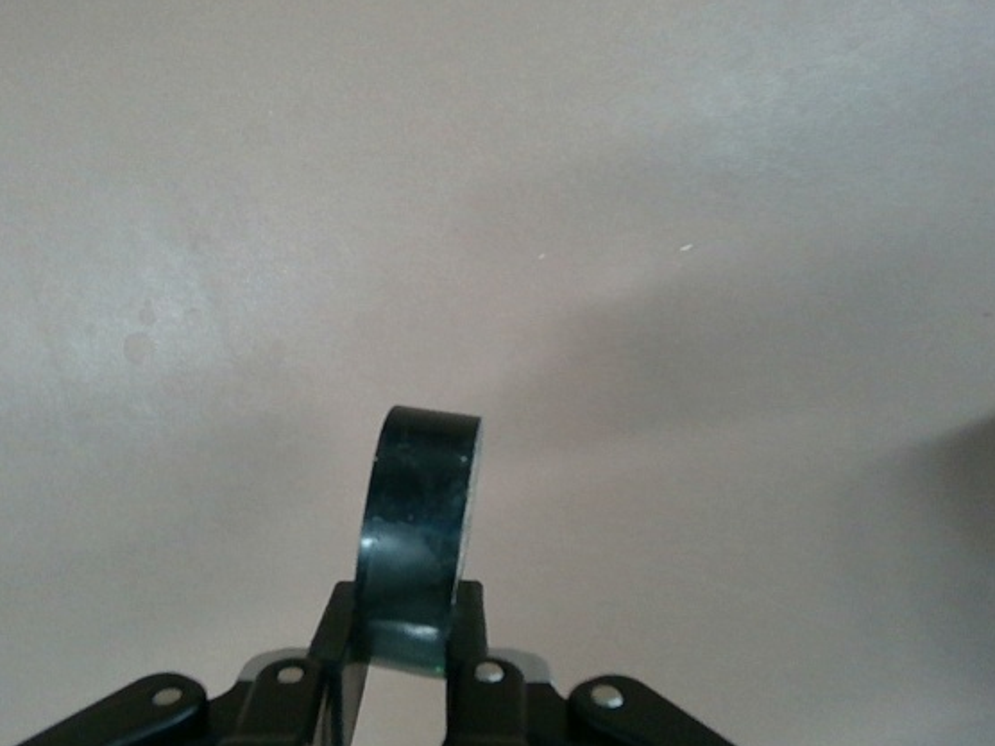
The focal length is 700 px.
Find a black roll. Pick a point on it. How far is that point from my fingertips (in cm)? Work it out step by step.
Where the fingertips would meet: pixel (405, 652), depth: about 16.4 cm
Black roll: pixel (419, 535), depth: about 13.1 cm
Forward = object depth - fingertip depth = 13.1 - 16.4 = -3.3 cm
Right of the fingertips: about 0.5 cm
Down from the fingertips: about -3.5 cm
Total distance = sqrt(forward^2 + right^2 + down^2) = sqrt((-3.3)^2 + 0.5^2 + (-3.5)^2) = 4.8 cm
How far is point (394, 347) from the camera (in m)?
0.29
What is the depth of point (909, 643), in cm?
31.8
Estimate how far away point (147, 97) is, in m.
0.27
